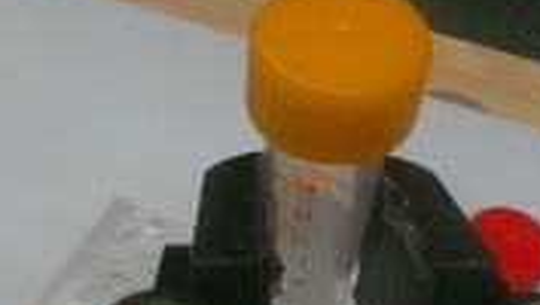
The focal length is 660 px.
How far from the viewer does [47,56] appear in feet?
1.25

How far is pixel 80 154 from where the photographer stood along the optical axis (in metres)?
0.33

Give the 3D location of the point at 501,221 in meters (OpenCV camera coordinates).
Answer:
(0.053, 0.016, 0.152)

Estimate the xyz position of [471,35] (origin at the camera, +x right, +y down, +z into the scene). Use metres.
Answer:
(0.461, -0.269, 1.547)

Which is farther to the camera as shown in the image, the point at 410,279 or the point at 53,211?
the point at 53,211

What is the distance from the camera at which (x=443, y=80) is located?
1.413ft

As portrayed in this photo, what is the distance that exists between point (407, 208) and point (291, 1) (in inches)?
1.35

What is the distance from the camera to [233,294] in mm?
75

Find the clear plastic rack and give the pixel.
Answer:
[114, 266]

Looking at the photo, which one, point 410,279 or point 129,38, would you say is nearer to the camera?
point 410,279

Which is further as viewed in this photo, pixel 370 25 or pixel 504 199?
pixel 504 199

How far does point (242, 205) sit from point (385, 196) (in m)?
0.02

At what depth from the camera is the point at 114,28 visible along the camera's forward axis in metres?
0.40

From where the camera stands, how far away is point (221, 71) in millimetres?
384

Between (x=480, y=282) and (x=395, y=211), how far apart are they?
0.051 feet

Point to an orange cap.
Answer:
(340, 71)

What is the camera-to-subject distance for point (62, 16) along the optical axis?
0.41 meters

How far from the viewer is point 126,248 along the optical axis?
20.5 centimetres

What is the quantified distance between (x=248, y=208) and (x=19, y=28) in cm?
35.2
